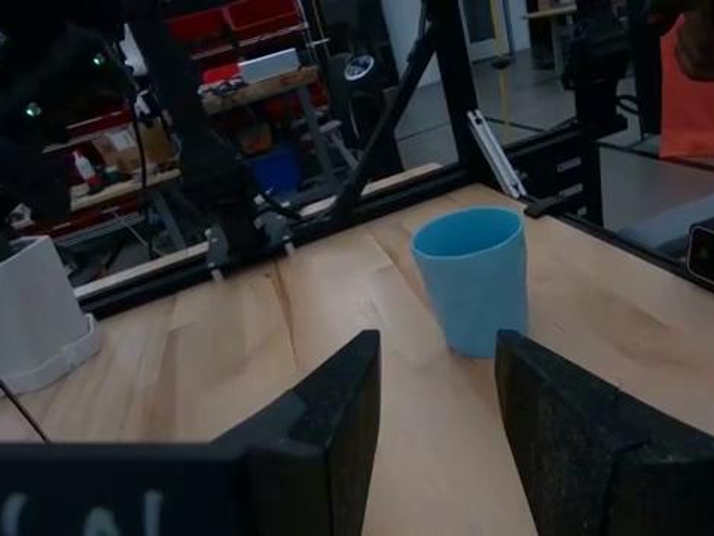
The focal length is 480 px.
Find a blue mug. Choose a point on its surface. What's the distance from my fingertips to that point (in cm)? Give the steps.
Where the fingertips would meet: at (446, 357), depth ≈ 11.0 cm
Blue mug: at (472, 279), depth ≈ 34.5 cm
Forward = object depth - fingertip depth = 34.5 - 11.0 = 23.5 cm
Right of the fingertips ≈ 4.0 cm
Down from the fingertips ≈ -1.4 cm
Straight-line distance = sqrt(forward^2 + right^2 + down^2) = sqrt(23.5^2 + 4.0^2 + (-1.4)^2) = 23.9 cm
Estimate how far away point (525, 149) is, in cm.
77.7
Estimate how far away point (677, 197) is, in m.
2.507
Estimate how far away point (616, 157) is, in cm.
328.0
